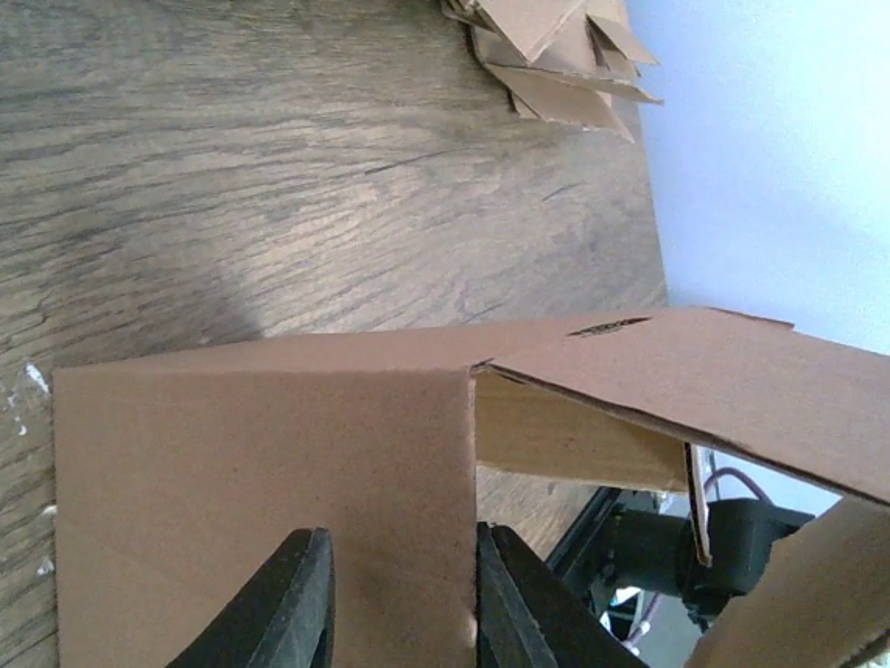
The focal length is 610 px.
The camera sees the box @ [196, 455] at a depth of 13 cm.
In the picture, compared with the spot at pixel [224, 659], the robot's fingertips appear higher.
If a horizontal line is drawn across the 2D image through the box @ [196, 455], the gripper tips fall below it.
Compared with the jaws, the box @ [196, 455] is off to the left.
